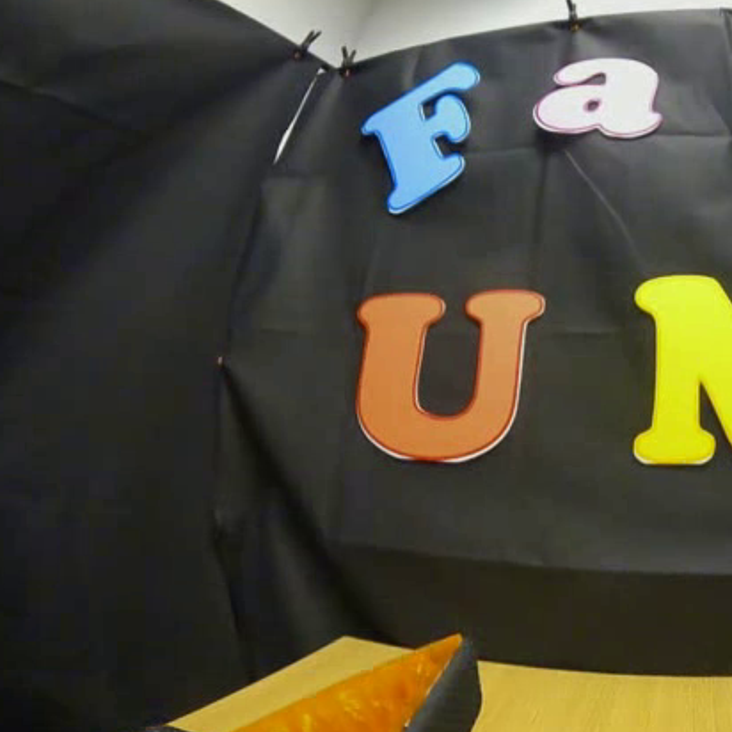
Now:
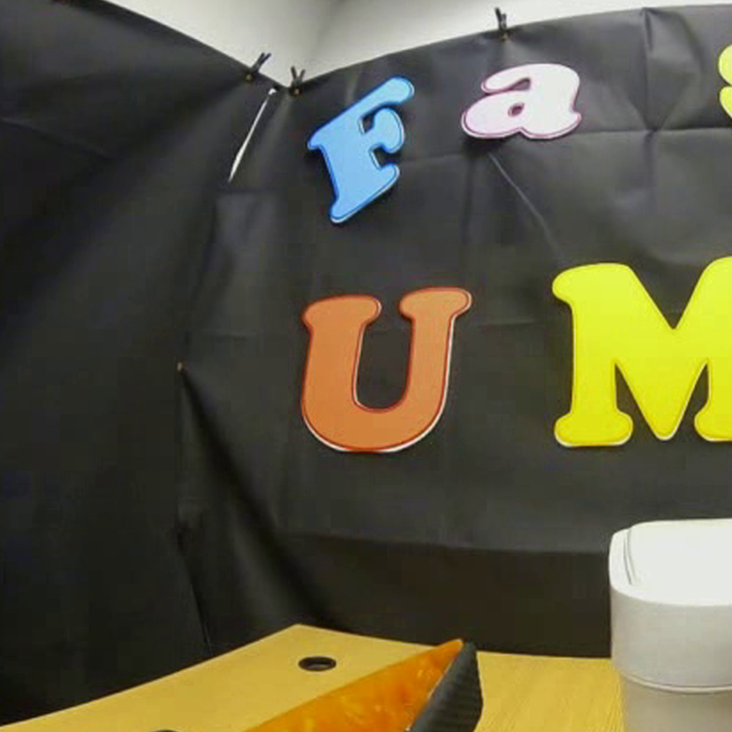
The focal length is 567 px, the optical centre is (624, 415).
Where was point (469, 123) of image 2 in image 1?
[542, 116]
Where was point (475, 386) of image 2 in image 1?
[547, 396]
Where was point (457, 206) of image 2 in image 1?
[528, 204]
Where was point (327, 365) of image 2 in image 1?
[385, 366]
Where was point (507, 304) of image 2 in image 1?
[582, 311]
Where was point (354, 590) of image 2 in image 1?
[412, 607]
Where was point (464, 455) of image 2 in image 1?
[535, 469]
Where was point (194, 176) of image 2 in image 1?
[237, 157]
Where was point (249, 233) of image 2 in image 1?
[297, 220]
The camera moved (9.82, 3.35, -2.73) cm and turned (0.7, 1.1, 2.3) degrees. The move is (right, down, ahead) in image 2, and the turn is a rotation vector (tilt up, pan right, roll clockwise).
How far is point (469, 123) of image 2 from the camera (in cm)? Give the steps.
In image 1: (542, 116)
Lens distortion: too large to triangulate
Depth ~ 86.9 cm
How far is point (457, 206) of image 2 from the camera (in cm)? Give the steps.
In image 1: (528, 204)
Lens distortion: too large to triangulate
Depth ~ 85.1 cm
